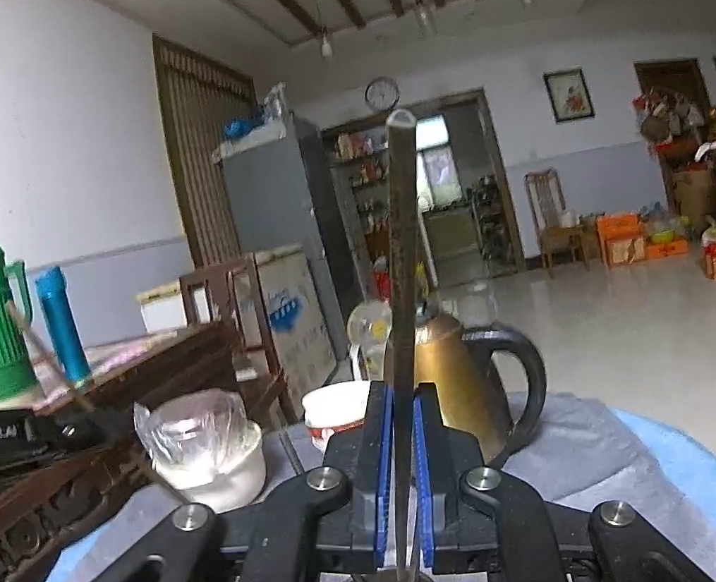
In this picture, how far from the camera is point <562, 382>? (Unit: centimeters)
184.8cm
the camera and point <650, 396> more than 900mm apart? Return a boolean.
true
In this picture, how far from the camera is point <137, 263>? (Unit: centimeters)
210.6cm
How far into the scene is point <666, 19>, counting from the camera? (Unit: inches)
131.9in
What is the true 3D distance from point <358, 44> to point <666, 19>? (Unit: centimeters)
367.6cm
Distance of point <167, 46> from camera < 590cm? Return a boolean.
true
